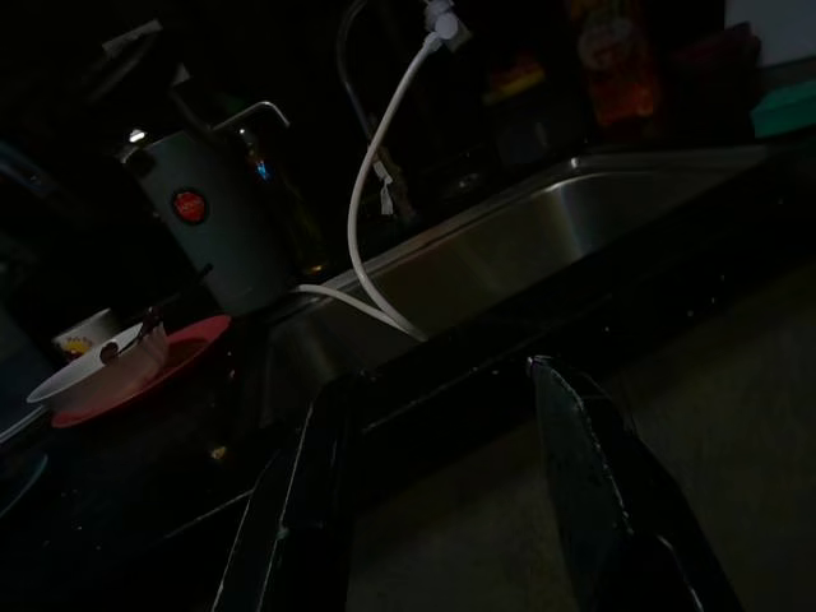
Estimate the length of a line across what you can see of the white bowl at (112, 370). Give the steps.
Physical size ~ 15.2 cm
Opposite edges: (27, 398), (167, 353)
Size in the image = sqrt((167 - 27)**2 + (398 - 353)**2) = 147 px
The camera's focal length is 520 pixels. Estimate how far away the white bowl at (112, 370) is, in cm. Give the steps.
Distance = focal length * physical size / size in the image = 520 * 15.2 / 147 = 53.8 cm
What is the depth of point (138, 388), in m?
0.525
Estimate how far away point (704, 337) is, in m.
0.370
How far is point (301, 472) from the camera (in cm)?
7.6
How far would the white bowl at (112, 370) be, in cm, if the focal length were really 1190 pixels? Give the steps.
Distance = focal length * physical size / size in the image = 1190 * 15.2 / 147 = 123.0 cm
